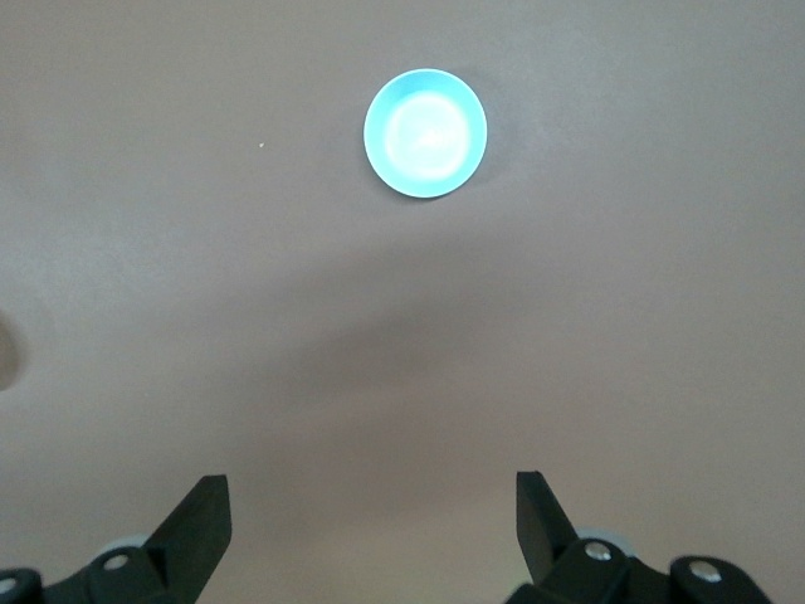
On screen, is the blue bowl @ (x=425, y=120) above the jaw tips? yes
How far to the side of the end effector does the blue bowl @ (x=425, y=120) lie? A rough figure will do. 4 cm right
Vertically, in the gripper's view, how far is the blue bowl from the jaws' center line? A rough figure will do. 21 cm up
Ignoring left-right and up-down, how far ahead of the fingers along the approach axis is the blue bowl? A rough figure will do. roughly 36 cm
